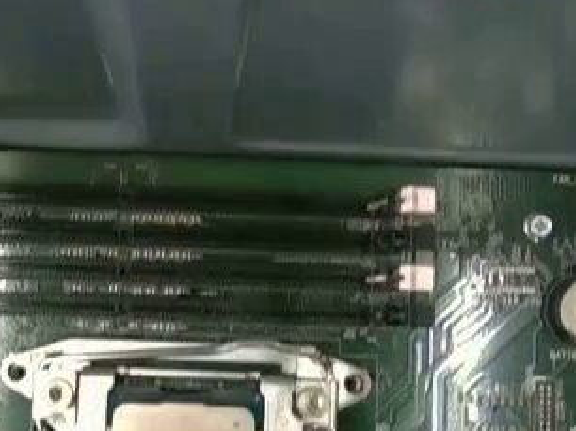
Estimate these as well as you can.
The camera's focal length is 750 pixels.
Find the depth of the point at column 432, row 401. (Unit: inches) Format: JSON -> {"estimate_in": 8.3}
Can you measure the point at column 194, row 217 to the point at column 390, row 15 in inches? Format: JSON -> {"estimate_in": 3.8}
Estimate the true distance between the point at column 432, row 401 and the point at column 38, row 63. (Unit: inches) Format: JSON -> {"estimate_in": 5.4}
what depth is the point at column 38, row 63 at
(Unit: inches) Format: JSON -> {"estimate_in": 6.1}
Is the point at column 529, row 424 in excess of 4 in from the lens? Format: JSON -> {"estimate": true}
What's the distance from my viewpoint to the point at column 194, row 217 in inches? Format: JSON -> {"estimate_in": 8.2}
